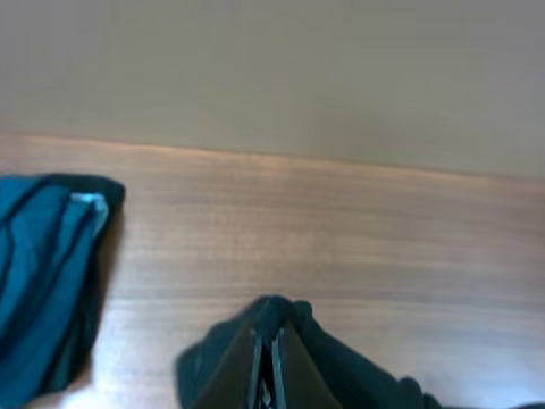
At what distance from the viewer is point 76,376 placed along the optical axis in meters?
0.415

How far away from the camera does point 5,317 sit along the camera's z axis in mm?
351

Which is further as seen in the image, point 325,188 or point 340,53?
point 325,188

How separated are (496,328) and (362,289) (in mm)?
193

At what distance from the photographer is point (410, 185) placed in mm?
610

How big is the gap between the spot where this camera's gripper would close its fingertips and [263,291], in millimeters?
405

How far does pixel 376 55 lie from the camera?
1.399ft

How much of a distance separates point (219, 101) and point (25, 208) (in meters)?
0.270

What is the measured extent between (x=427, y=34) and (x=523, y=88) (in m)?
0.167

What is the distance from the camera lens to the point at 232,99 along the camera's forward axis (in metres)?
0.496

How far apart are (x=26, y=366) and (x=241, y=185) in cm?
34.5

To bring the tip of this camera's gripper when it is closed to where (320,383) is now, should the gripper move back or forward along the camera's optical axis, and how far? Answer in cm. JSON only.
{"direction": "back", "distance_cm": 3.3}

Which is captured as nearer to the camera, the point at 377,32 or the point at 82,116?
the point at 377,32

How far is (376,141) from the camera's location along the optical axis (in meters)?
0.569

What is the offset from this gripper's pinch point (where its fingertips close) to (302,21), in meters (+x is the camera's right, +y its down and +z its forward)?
(0.033, -0.229, 0.295)

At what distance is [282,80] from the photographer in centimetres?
46.3

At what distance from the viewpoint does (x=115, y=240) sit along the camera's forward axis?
504mm

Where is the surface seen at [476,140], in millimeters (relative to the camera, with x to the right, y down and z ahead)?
(312, -98, 561)

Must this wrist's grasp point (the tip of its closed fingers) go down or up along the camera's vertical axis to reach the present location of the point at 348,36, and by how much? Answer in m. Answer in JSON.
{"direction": "up", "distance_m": 0.219}

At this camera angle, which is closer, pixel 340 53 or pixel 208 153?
pixel 340 53

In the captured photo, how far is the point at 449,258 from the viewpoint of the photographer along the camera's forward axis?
0.550m

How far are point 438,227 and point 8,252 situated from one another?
0.574 m

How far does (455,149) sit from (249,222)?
34.6 centimetres

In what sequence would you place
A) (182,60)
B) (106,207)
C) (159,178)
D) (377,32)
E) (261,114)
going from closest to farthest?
(377,32), (182,60), (106,207), (261,114), (159,178)

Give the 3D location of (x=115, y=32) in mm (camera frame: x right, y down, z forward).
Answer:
(-175, -191, 407)

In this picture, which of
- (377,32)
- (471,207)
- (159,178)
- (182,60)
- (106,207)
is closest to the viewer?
(377,32)

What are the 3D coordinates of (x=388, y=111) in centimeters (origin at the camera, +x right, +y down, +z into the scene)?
(16.1, -12.8, 50.9)
